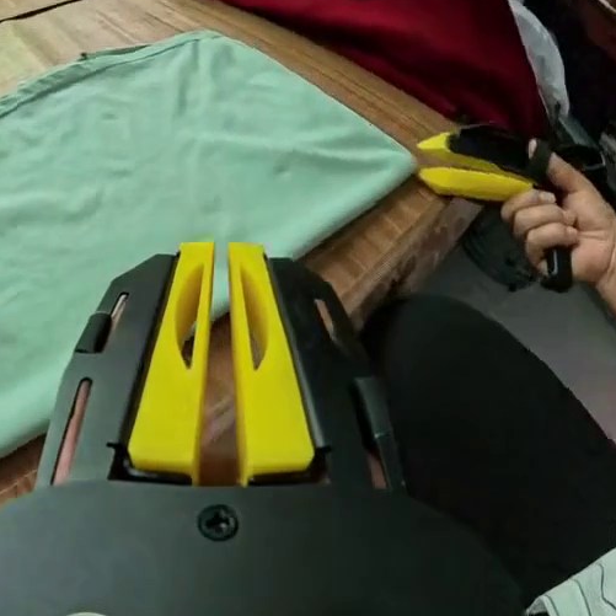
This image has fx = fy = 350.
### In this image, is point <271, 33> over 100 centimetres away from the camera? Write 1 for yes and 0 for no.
0

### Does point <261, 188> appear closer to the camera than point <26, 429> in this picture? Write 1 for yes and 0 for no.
0

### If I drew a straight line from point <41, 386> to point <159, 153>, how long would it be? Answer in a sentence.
It's about 25.3 centimetres.

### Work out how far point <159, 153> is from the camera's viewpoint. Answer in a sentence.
The camera is 30.9 centimetres from point <159, 153>.

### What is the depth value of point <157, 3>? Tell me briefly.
Roughly 50.4 centimetres from the viewpoint.

